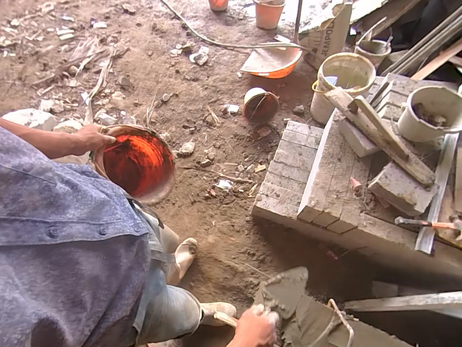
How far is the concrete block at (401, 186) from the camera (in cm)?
96.4
